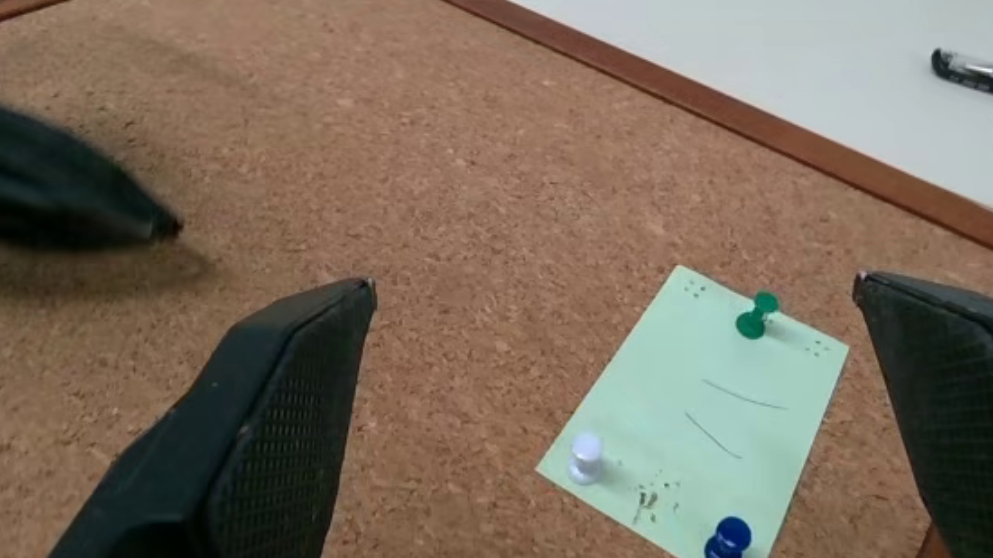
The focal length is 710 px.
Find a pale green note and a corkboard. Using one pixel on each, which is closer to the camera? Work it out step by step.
Pale green note: at (705, 414), depth ≈ 17.0 cm
Corkboard: at (334, 125), depth ≈ 24.3 cm
Depths: 17.0 < 24.3
Closer: pale green note
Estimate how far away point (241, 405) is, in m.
0.07
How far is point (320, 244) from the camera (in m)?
0.20
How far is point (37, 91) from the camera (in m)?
0.25
